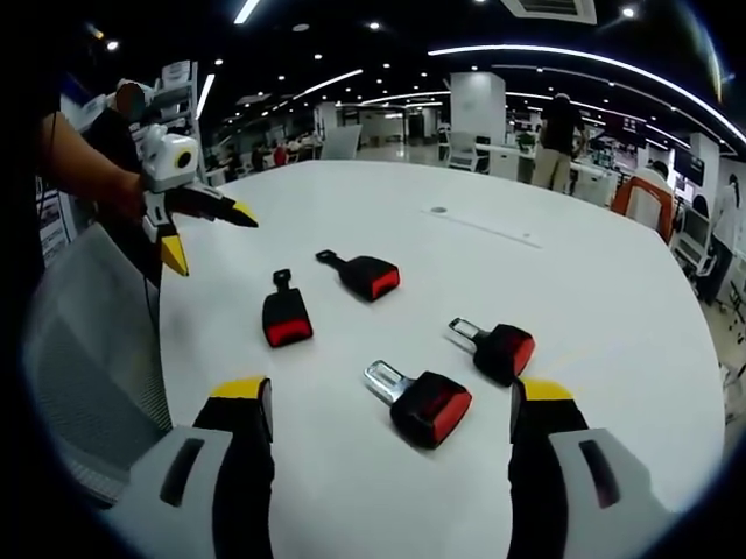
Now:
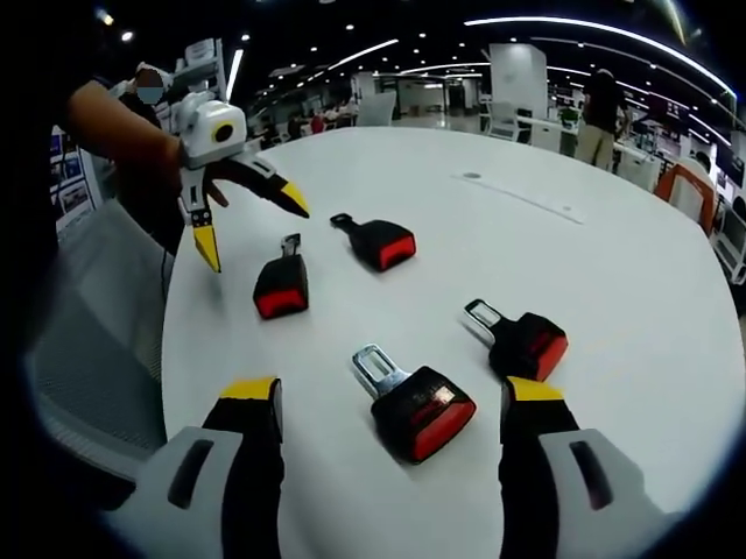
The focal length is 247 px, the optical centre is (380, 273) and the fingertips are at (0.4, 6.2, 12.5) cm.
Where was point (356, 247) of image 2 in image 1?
[345, 280]
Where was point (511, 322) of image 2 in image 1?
[486, 332]
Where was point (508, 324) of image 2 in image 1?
[485, 334]
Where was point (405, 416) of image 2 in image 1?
[416, 413]
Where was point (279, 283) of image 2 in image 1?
[283, 315]
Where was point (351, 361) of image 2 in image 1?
[363, 375]
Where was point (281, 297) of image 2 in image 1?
[288, 327]
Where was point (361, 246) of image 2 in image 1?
[351, 279]
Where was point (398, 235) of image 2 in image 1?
[385, 269]
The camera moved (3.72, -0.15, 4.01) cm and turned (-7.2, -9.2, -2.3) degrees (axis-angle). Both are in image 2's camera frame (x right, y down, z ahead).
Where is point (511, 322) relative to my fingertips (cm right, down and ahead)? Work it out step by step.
In image 1: (486, 332)
Lens distortion: too large to triangulate
Depth ≈ 17.2 cm
Right of the camera ≈ 10.3 cm
Down from the camera ≈ 3.9 cm
From the fingertips = (right, down, depth) − fingertips = (10.3, 3.9, 17.2) − (0.4, 6.2, 12.5) = (9.9, -2.3, 4.7) cm
Would closing now pinch that exact spot? no
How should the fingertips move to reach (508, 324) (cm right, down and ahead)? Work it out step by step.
In image 1: (485, 334)
Lens distortion: too large to triangulate
Depth ≈ 17.0 cm
Right of the camera ≈ 10.0 cm
Down from the camera ≈ 4.0 cm
From the fingertips = (right, down, depth) − fingertips = (10.0, 4.0, 17.0) − (0.4, 6.2, 12.5) = (9.6, -2.2, 4.5) cm
Would closing now pinch that exact spot? no
